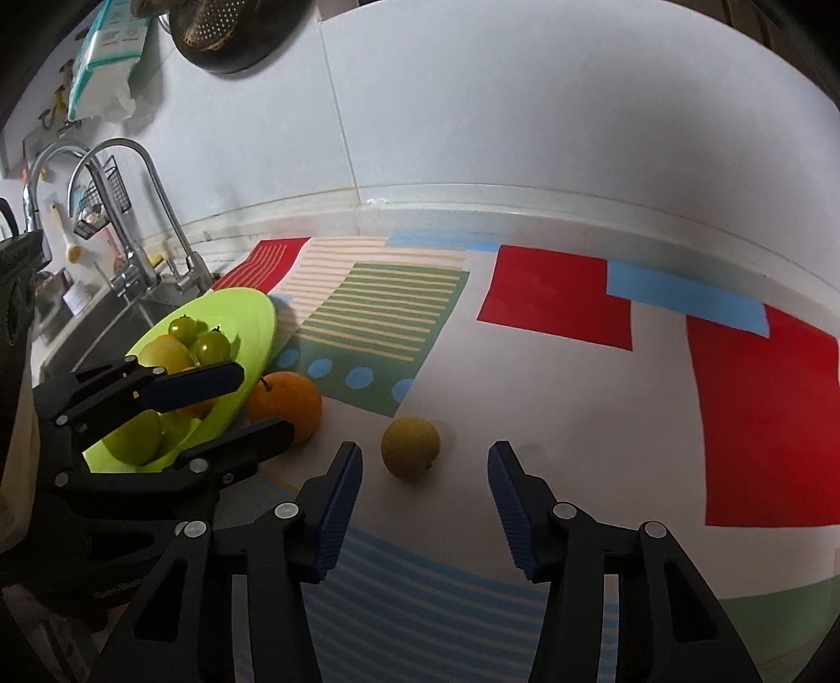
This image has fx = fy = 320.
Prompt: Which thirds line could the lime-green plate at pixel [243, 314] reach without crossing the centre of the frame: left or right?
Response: left

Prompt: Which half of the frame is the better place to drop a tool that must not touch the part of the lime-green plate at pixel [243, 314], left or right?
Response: right

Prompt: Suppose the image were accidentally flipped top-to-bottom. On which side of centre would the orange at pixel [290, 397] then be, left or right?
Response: left

